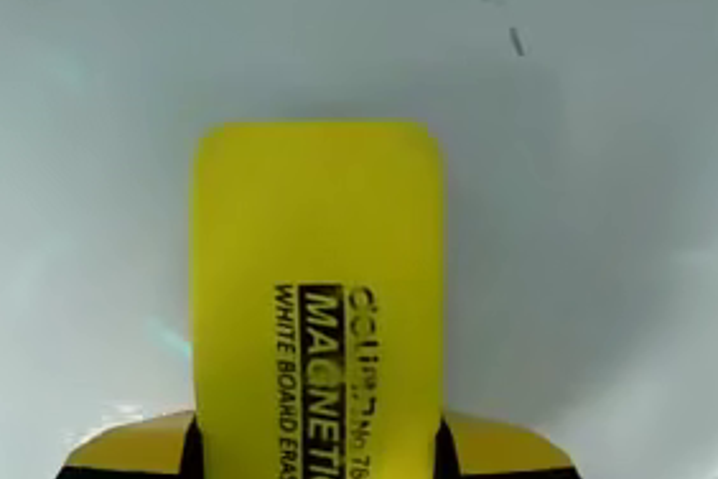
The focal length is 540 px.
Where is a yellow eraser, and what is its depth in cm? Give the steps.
Position in the image: (314, 215)
Edge pixels: (194, 371), (439, 371)
Apparent size = 439 - 194 = 245 px
Actual size ≈ 4.4 cm
Distance from the camera = focal length × actual size / apparent size = 540 × 4.4 / 245 = 9.7 cm
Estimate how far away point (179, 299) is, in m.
0.129
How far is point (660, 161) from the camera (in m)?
0.125
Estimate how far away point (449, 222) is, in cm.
12.7
